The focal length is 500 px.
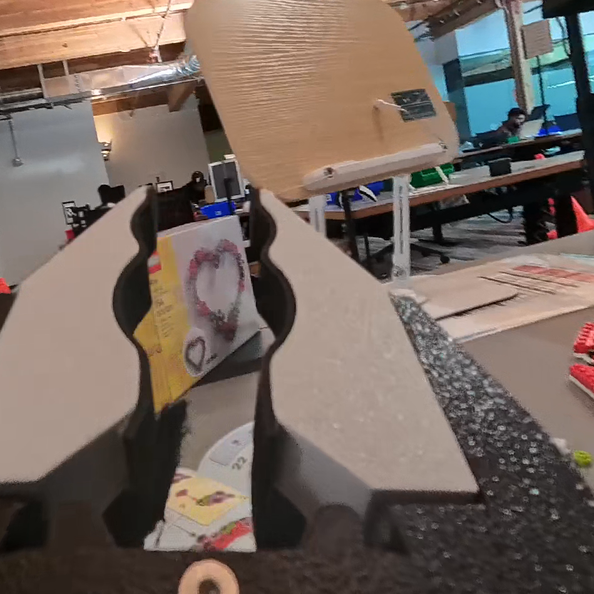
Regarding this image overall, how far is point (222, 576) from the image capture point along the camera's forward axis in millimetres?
54

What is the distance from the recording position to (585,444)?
32.0 cm

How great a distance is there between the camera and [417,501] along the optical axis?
7.0 cm

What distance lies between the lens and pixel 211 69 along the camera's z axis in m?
0.467

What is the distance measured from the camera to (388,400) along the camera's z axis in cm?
8.0

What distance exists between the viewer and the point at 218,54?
1.560ft

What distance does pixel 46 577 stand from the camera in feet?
0.163

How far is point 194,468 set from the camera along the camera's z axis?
0.334 metres
